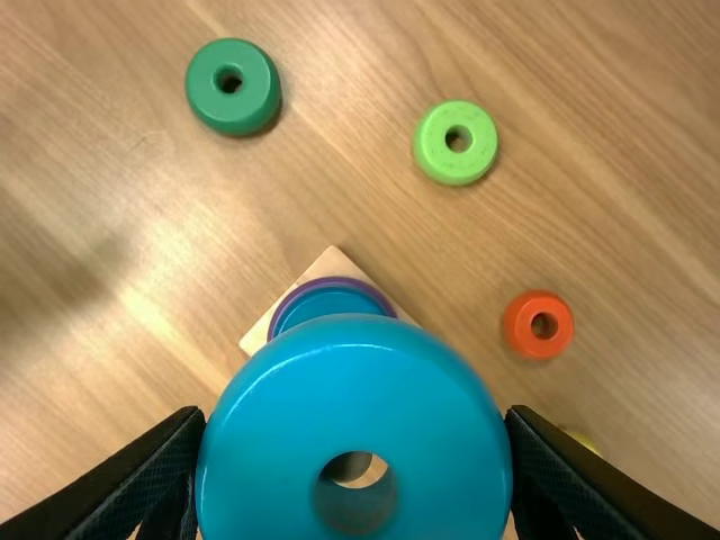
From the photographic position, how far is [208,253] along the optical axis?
0.281 meters

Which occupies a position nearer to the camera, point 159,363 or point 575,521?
point 575,521

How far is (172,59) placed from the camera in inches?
11.04

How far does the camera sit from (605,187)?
0.291m

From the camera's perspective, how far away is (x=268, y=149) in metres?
0.283

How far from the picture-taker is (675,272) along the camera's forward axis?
29.3 cm

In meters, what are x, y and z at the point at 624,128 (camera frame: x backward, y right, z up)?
(-0.291, 0.183, 0.097)

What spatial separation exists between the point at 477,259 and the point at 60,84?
0.293 m

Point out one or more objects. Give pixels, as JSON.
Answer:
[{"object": "light blue ring", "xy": [260, 428]}, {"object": "dark green ring", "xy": [233, 87]}]

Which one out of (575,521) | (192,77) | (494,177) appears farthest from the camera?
(494,177)

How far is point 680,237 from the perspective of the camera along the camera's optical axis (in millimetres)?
293

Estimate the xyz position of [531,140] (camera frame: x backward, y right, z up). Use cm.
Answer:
(-28.9, 11.9, 8.8)

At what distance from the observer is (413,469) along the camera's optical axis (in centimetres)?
8.1

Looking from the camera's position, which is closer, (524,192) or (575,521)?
(575,521)

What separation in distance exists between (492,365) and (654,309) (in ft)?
0.385

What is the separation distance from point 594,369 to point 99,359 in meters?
0.325

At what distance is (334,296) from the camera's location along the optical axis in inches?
9.12

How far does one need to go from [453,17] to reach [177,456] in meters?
0.307
